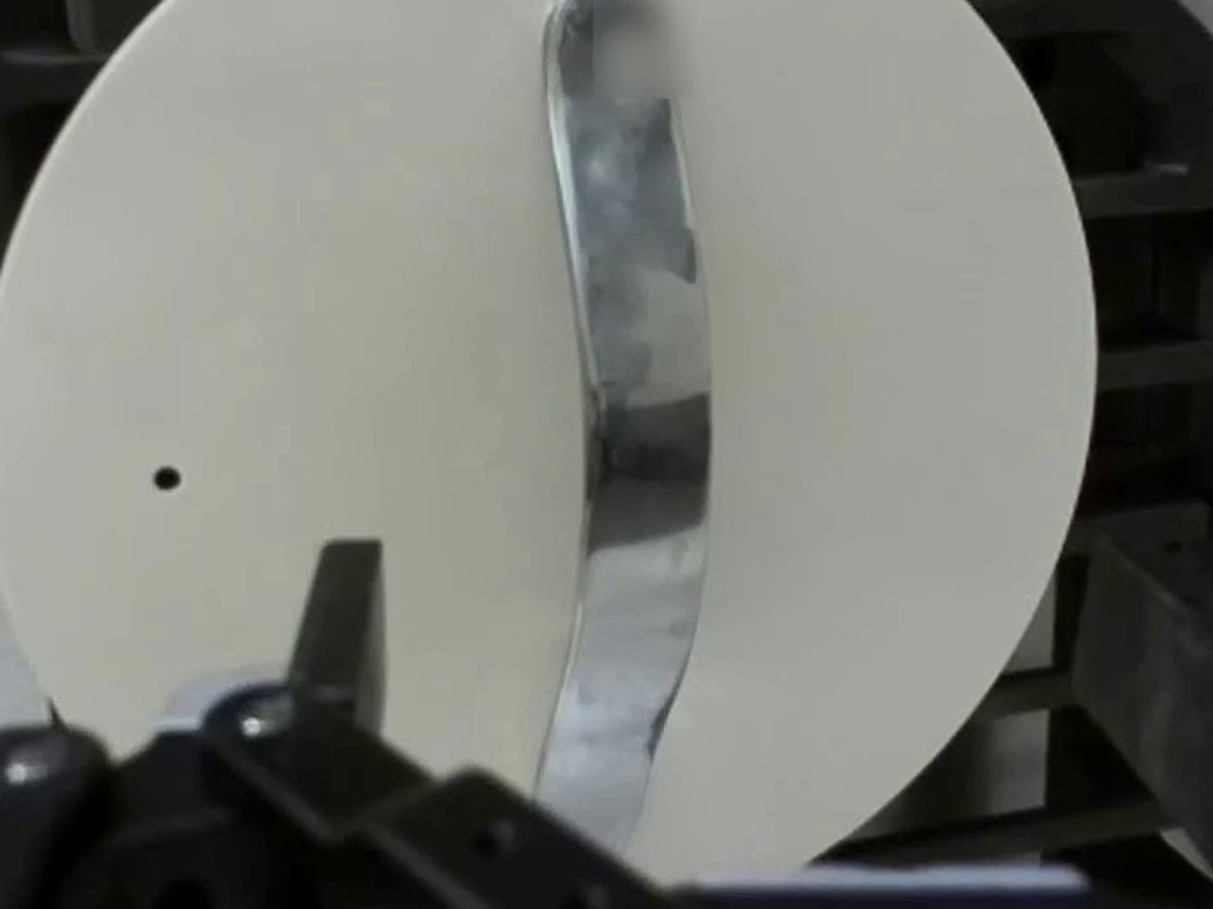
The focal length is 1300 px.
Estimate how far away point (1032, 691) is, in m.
0.279
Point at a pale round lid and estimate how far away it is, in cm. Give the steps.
Position in the image: (336, 246)
Edges: (25, 203), (1084, 458)
Span in the image = sqrt((1084 - 25)**2 + (458 - 203)**2) = 1089 px
Physical span ~ 18.8 cm
Distance = focal length * physical span / span in the image = 1300 * 18.8 / 1089 = 22.4 cm
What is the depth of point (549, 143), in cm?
20.4
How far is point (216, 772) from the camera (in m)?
0.110
